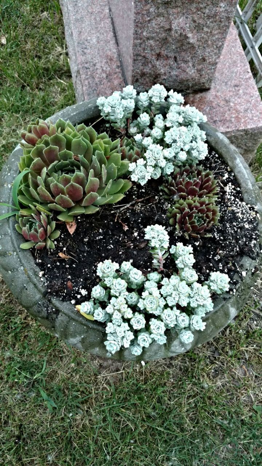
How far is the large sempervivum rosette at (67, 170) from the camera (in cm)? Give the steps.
Endpoints: (18, 164), (129, 164)
True size ~ 17.4 cm
Size in pixels = 129 - 18 = 111 px
Focal length ~ 380 px
Distance from the camera = focal length * true size / size in pixels = 380 * 17.4 / 111 = 59.6 cm
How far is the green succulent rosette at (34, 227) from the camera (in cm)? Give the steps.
Endpoints: (17, 231), (59, 231)
True size ~ 6.6 cm
Size in pixels = 59 - 17 = 42 px
Distance from the camera = focal length * true size / size in pixels = 380 * 6.6 / 42 = 59.7 cm
